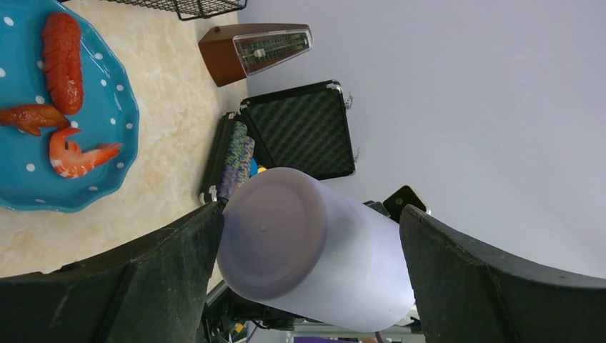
The forward distance from the fingertips along the approach axis to the blue plate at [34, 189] is 7.4 cm.
The side-to-side move that centers the gripper on the blue plate is 23.4 cm left.
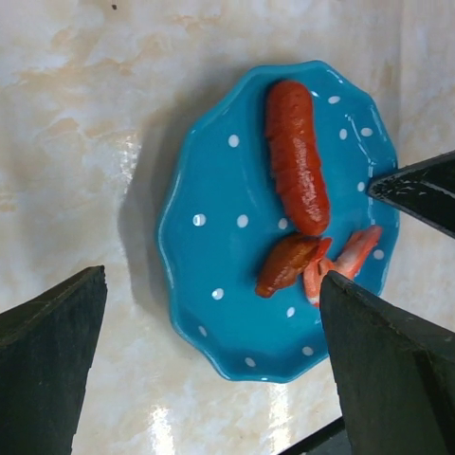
The forward distance from the fingertips along the approach axis to the plate at [223, 223] is 7.4 cm.
The side-to-side move that centers the gripper on the shrimp at [362, 242] is 11.0 cm right.
